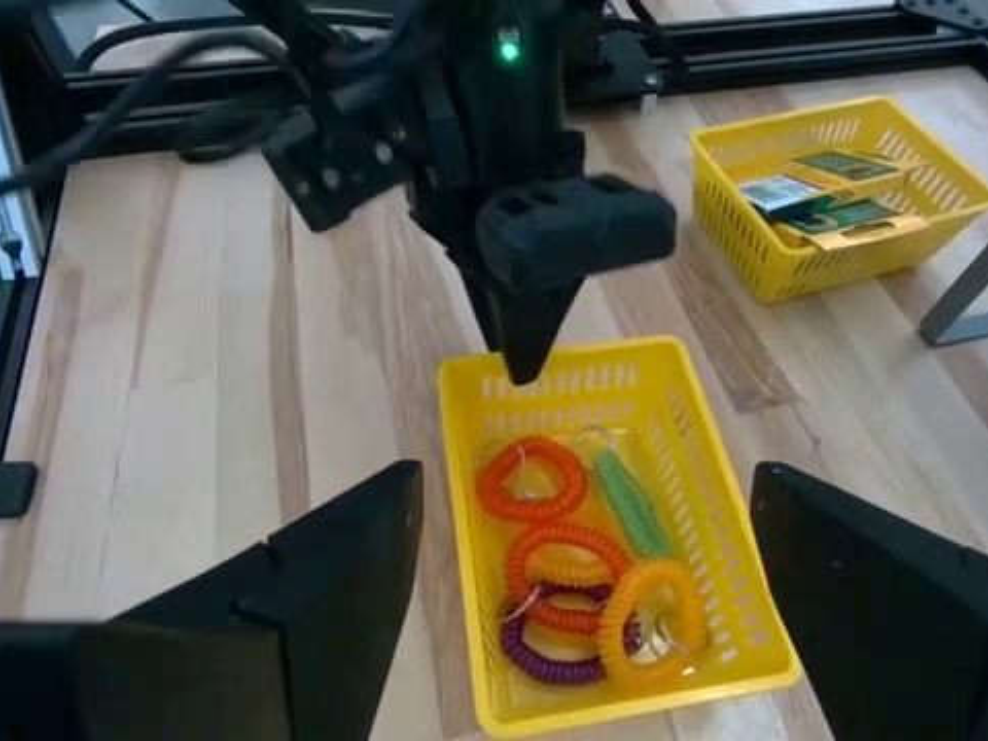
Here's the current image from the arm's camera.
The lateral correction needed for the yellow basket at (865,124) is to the right.
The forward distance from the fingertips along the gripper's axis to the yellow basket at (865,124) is 37.7 cm.
